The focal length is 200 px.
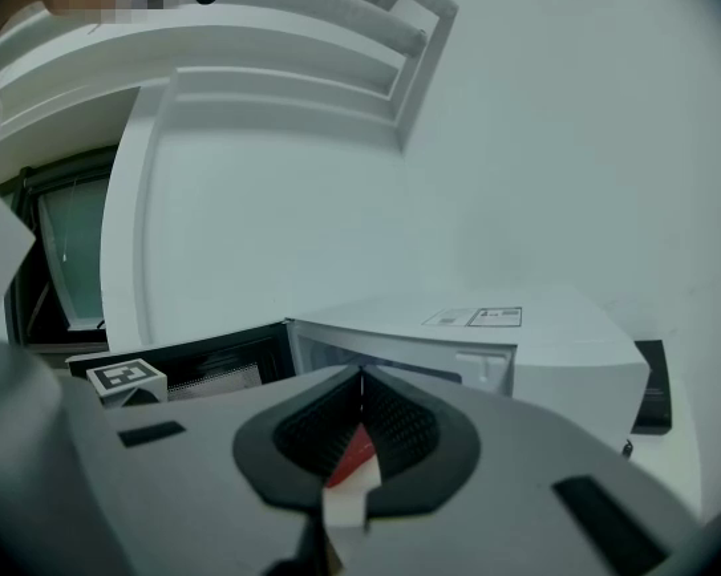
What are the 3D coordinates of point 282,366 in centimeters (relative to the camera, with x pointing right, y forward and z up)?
(-13.6, 33.0, -13.9)

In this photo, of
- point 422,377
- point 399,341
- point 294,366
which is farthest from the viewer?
point 294,366

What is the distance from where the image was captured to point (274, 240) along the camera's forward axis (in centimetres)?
52.4

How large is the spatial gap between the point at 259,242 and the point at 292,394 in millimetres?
523

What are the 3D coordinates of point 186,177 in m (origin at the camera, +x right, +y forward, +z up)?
(-0.497, 0.411, 0.301)

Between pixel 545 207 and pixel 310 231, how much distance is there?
2.050ft

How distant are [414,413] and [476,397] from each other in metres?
0.027

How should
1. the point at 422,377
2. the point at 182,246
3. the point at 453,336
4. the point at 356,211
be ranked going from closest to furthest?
the point at 422,377 < the point at 453,336 < the point at 182,246 < the point at 356,211

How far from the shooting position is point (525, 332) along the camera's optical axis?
121mm

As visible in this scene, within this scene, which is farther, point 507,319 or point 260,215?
point 260,215

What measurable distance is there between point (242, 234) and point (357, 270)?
35.6 centimetres

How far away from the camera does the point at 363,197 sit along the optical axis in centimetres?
64.9

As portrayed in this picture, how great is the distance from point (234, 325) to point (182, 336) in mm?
143

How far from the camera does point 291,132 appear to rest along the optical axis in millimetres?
542

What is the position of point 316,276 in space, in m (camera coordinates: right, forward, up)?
(-0.128, 0.575, 0.032)

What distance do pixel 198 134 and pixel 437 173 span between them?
0.803 meters

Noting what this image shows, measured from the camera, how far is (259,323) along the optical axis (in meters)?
0.503

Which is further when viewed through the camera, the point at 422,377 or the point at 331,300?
the point at 331,300

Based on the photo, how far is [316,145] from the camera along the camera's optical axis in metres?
0.581

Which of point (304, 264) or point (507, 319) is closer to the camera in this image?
point (507, 319)

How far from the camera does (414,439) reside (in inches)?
2.76

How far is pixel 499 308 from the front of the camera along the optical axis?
0.186m

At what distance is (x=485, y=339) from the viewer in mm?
130
